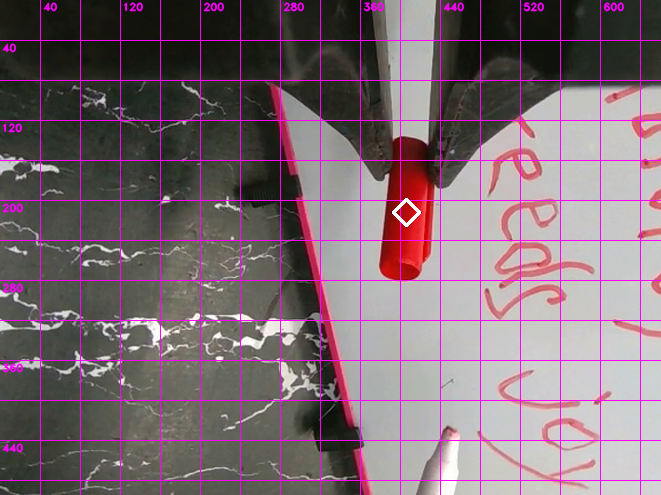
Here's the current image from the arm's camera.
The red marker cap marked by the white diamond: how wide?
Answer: 1.3cm
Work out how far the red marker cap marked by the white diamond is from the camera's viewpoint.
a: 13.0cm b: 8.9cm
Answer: a
